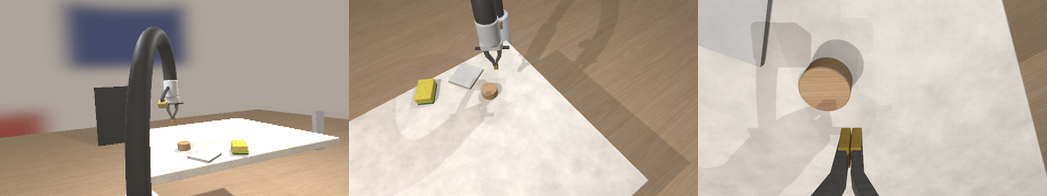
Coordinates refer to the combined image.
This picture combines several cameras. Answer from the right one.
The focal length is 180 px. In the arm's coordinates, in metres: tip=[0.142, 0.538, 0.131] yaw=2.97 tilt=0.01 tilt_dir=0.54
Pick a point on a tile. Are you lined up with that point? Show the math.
Tile: at (735, 28)
Where the gripper would land: (860, 66)
Error right in the image ≈ -0.122 m
Error up in the image ≈ 0.043 m
Image right, in the arm's axes = (cos(yaw), sin(yaw)) = (cos(2.97), sin(2.97)) = (-0.985, 0.171)
Image up, in the arm's axes = (-sin(yaw), cos(yaw)) = (-0.171, -0.985)
Move = error right * image right + error up * image up = -0.122 * (-0.985, 0.171) + 0.043 * (-0.171, -0.985) = (0.113, -0.063) m
Target = tip + move = (0.142, 0.538) + (0.113, -0.063) = (0.255, 0.475) m
Distance to move = sqrt(0.113^2 + (-0.063)^2) = 0.129 m
Lined up (within 0.02 m)? 0.129 >= 0.02, so no
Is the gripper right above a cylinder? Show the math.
Cylinder: at (826, 84)
Where the gripper would land: (860, 66)
Error right in the image ≈ -0.035 m
Error up in the image ≈ -0.009 m
Image right, in the arm's axes = (cos(yaw), sin(yaw)) = (cos(2.97), sin(2.97)) = (-0.985, 0.171)
Image up, in the arm's axes = (-sin(yaw), cos(yaw)) = (-0.171, -0.985)
Move = error right * image right + error up * image up = -0.035 * (-0.985, 0.171) + (-0.009) * (-0.171, -0.985) = (0.036, 0.003) m
Target = tip + move = (0.142, 0.538) + (0.036, 0.003) = (0.178, 0.541) m
Distance to move = sqrt(0.036^2 + 0.003^2) = 0.036 m
Lined up (within 0.02 m)? 0.036 >= 0.02, so no
